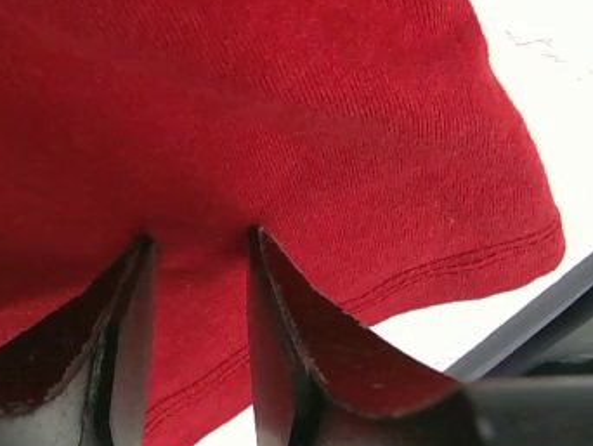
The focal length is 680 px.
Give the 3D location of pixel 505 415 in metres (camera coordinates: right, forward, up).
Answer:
(0.010, 0.035, -0.009)

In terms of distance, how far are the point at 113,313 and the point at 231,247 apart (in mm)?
56

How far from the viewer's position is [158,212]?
0.134 meters

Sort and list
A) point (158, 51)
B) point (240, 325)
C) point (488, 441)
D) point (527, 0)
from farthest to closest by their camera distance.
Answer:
1. point (240, 325)
2. point (527, 0)
3. point (158, 51)
4. point (488, 441)

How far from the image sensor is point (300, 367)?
8.0cm

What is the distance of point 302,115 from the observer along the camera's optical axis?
0.121 metres

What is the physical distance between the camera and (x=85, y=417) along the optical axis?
2.71 inches

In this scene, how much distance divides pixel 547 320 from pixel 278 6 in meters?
0.197

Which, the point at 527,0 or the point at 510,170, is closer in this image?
the point at 527,0

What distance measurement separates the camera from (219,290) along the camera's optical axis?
16.1 cm

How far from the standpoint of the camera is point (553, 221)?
0.176 meters

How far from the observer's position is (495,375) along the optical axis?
0.293 metres

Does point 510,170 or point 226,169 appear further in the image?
point 510,170

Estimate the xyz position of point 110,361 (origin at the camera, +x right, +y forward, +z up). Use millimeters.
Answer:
(-23, 84, -17)

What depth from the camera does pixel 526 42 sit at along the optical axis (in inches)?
5.21

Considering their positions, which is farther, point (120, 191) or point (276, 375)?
point (120, 191)

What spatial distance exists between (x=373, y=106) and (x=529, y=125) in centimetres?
5.0

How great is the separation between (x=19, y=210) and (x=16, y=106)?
27mm

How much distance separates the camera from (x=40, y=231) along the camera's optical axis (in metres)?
0.130

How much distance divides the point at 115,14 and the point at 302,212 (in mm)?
67

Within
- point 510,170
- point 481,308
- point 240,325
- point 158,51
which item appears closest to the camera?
point 158,51

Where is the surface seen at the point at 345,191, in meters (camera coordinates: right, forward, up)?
(0.010, 0.147, 0.007)

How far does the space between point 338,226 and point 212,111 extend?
0.050 m
